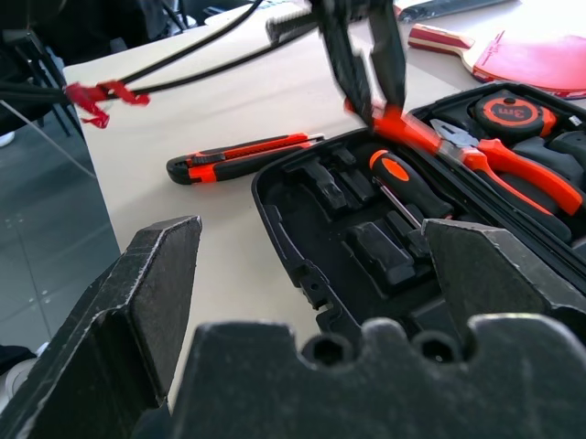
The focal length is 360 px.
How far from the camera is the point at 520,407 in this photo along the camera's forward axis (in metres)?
0.041

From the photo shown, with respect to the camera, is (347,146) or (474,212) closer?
(474,212)

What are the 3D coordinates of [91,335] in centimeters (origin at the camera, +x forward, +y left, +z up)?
(5.6, 3.0, -1.8)

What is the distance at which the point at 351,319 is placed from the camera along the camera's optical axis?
0.678ft

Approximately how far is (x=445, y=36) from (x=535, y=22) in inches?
5.37

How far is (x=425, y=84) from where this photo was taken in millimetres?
396

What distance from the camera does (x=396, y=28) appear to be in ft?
0.798

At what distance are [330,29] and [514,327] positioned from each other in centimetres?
22.8

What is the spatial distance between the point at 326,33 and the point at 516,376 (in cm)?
24.0

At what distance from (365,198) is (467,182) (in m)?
0.071

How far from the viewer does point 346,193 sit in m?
0.284

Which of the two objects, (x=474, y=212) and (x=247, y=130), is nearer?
(x=474, y=212)

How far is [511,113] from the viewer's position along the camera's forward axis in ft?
0.992

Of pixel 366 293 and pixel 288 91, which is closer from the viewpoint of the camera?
pixel 366 293

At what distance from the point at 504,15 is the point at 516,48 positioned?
0.123m

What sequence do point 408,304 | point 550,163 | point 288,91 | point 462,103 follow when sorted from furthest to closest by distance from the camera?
1. point 288,91
2. point 462,103
3. point 550,163
4. point 408,304

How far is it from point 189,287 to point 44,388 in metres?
0.041

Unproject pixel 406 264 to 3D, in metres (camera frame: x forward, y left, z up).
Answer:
(0.224, -0.073, -0.029)

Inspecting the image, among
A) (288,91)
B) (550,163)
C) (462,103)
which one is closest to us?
(550,163)

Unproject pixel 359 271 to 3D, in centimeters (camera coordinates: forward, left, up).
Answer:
(23.6, -4.6, -3.4)

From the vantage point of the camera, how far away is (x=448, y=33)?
1.406ft

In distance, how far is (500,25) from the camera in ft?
1.540

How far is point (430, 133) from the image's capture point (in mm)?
284
